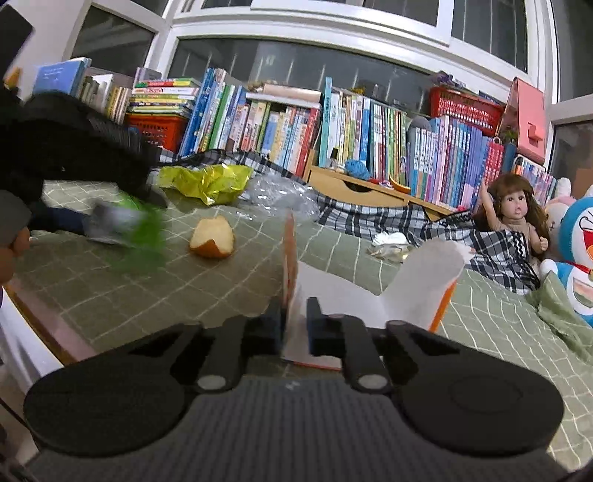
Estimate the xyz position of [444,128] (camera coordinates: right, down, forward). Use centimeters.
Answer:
(37.8, -26.8, 58.1)

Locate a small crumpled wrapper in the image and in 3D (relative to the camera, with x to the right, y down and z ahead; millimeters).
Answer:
(389, 247), at (128, 15, 354)

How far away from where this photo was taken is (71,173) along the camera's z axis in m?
0.101

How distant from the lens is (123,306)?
140mm

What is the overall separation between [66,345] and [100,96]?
75.7 cm

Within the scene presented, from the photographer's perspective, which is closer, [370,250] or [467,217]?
[370,250]

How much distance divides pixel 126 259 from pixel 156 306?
2.60 inches

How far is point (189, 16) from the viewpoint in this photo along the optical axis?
2.591 ft

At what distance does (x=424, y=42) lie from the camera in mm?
632

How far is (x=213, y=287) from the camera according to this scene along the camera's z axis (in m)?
0.193

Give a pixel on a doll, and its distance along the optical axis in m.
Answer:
[515,211], 0.445 m

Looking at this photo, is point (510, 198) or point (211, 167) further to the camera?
point (510, 198)

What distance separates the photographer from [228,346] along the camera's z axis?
7.2 centimetres

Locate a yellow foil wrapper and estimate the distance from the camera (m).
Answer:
(208, 182), 0.331 m

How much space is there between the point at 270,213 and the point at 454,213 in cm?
45.6

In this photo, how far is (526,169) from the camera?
19.07 inches

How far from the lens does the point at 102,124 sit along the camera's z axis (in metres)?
0.100

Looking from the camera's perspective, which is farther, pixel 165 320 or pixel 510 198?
pixel 510 198

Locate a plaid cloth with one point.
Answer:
(371,219)

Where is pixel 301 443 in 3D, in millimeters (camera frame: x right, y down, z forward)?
(1, 36, 38)

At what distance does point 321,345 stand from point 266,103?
70.9cm
